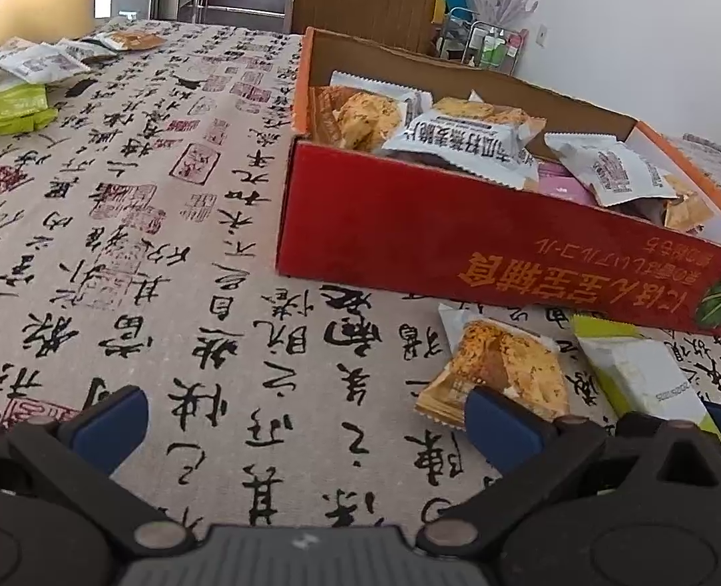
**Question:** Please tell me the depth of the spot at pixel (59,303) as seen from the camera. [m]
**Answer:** Along the camera's viewing axis, the spot at pixel (59,303) is 0.18 meters out.

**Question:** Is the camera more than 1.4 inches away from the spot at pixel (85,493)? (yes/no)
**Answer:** yes

